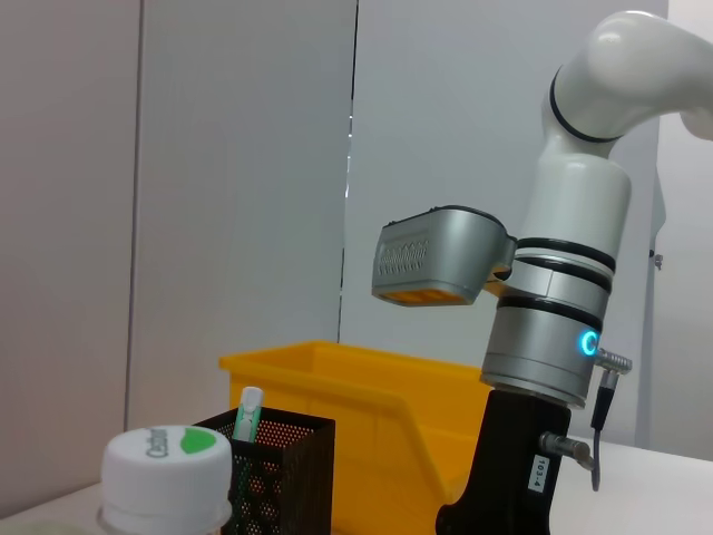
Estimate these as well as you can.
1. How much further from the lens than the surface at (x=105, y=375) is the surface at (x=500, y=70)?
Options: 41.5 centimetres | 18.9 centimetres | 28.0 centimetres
28.0 centimetres
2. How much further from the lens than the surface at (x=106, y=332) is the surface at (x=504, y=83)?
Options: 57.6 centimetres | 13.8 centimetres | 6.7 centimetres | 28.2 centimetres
28.2 centimetres
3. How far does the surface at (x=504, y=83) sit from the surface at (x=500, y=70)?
1.7 centimetres
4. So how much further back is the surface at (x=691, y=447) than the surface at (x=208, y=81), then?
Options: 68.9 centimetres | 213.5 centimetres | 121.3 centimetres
121.3 centimetres
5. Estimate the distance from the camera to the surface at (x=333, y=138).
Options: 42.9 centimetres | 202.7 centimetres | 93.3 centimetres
93.3 centimetres
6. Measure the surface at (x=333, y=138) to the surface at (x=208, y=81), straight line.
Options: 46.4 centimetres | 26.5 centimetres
26.5 centimetres
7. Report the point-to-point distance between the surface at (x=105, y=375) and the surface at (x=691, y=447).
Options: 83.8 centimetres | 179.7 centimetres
179.7 centimetres
